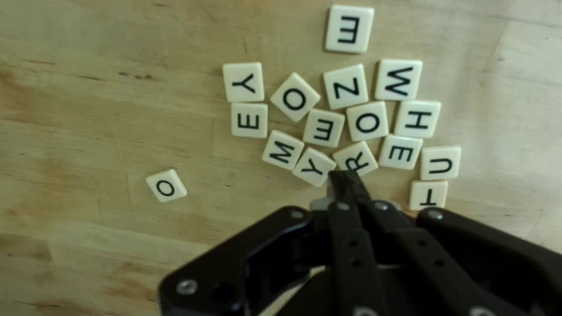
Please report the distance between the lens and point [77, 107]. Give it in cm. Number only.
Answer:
18.0
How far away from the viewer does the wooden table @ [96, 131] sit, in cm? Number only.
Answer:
18.7
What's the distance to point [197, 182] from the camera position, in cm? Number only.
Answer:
19.7
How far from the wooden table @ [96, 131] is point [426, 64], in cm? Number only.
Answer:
17.8
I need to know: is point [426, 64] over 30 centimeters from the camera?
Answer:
No
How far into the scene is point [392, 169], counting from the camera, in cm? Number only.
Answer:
18.1
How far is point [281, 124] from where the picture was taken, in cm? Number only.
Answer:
17.4
